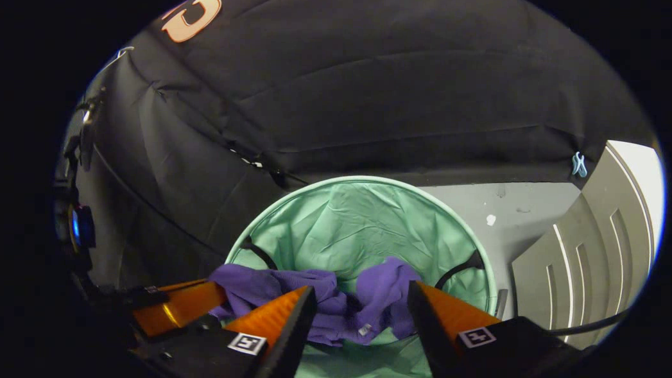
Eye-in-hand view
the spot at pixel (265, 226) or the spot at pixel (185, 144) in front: The spot at pixel (265, 226).
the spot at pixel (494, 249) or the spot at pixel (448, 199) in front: The spot at pixel (494, 249).
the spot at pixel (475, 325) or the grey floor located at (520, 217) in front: The spot at pixel (475, 325).
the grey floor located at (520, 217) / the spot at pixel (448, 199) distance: 0.373 m.
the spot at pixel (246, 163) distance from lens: 0.927 m.
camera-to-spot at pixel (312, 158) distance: 0.994 m.
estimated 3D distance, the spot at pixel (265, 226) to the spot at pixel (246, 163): 0.701 m.
